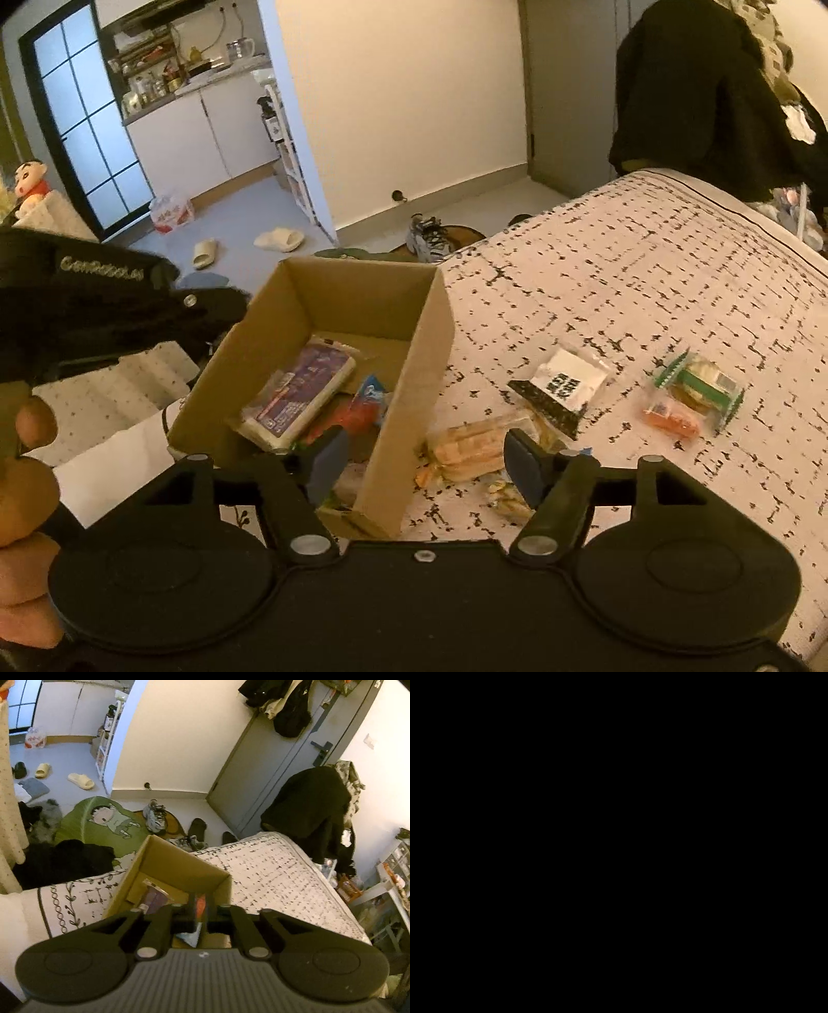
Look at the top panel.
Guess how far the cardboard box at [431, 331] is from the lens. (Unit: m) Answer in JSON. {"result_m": 0.279}
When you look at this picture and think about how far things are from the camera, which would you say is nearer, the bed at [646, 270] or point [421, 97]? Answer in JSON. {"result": "bed at [646, 270]"}
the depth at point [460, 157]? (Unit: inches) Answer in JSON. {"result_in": 55.4}
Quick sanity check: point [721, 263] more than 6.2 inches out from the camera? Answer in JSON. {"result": true}
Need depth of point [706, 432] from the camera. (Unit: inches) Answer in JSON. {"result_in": 9.9}
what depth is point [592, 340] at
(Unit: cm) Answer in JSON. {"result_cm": 34.1}
